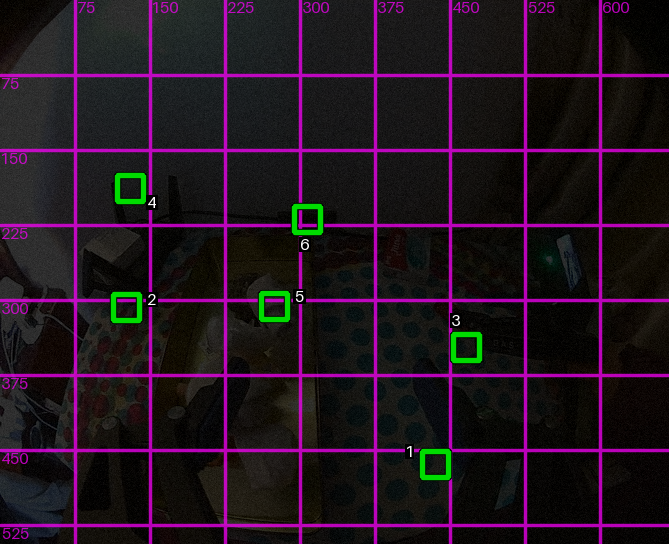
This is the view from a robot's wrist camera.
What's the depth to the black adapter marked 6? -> 42.5 centimeters
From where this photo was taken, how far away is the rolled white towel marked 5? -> 22.8 centimeters
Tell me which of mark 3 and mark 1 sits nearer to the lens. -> mark 1
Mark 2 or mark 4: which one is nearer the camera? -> mark 2
